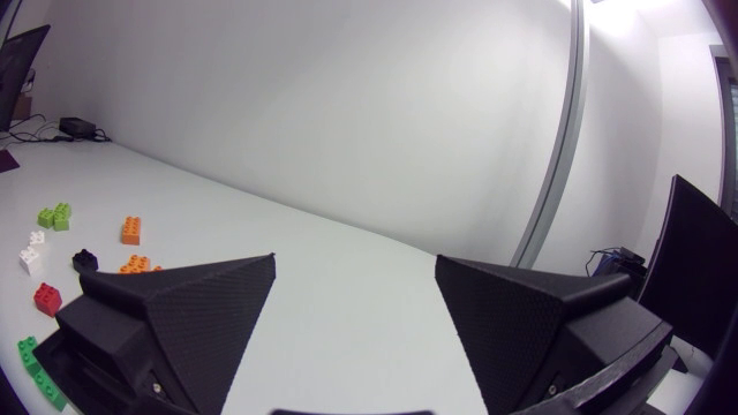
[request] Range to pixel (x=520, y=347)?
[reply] Around 5.0 cm.
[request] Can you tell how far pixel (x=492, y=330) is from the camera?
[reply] Looks like 6.3 cm.
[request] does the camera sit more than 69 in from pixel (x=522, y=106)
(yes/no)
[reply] No
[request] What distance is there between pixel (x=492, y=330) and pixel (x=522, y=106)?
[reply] ~93.3 cm
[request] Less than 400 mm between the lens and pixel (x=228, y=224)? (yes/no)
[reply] No
